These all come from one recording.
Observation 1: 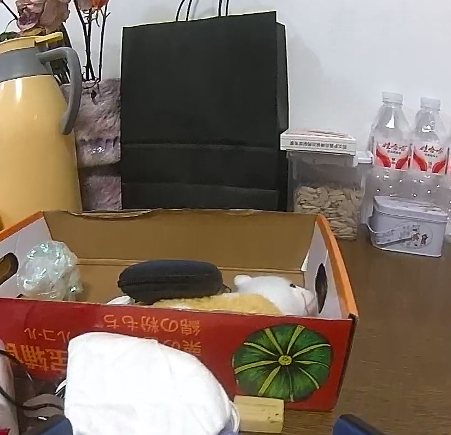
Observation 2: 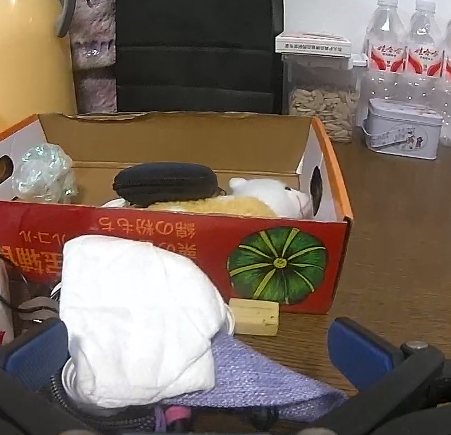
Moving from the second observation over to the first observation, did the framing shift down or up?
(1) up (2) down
(1) up
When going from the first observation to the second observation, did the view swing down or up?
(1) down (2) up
(1) down
